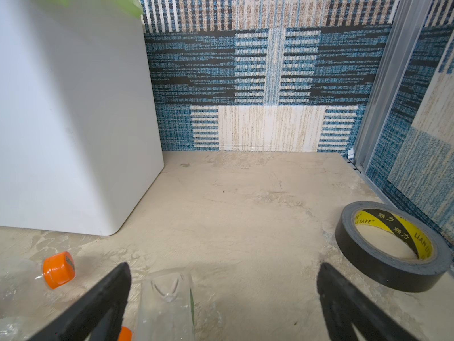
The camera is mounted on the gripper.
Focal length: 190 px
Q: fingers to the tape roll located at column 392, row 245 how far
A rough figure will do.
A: 28cm
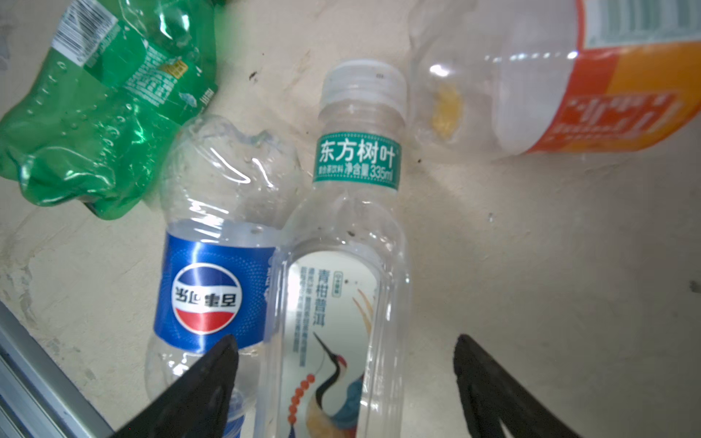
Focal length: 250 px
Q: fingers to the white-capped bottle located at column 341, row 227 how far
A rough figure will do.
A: 5cm
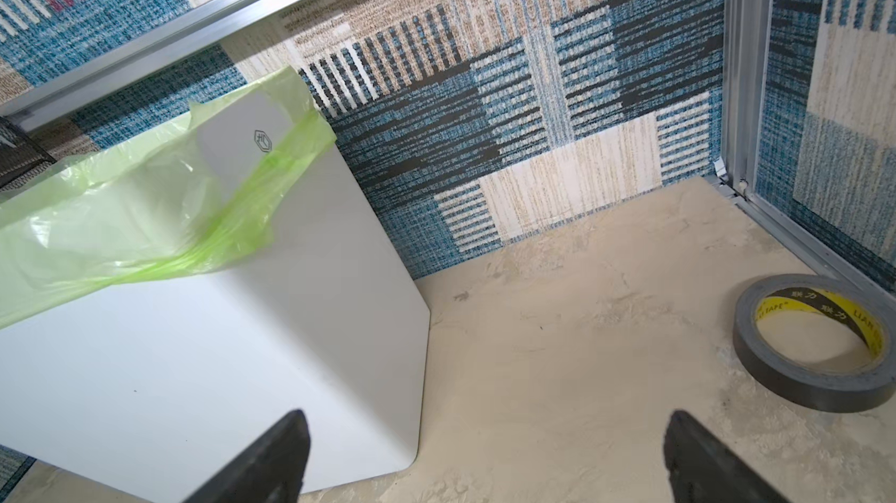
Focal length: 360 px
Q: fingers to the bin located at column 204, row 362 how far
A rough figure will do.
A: 23cm
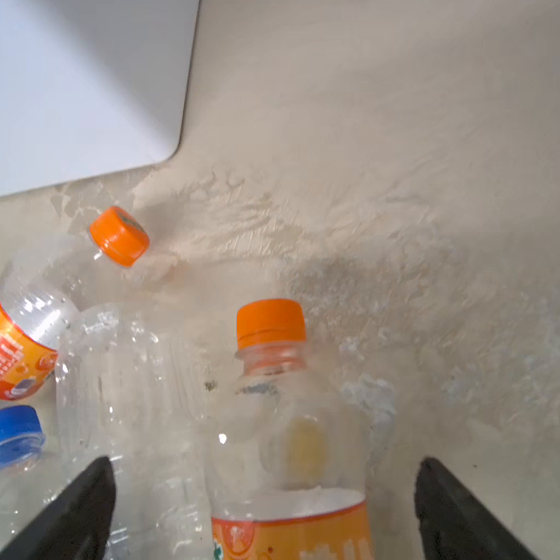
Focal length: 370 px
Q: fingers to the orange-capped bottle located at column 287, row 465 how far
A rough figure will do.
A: 4cm
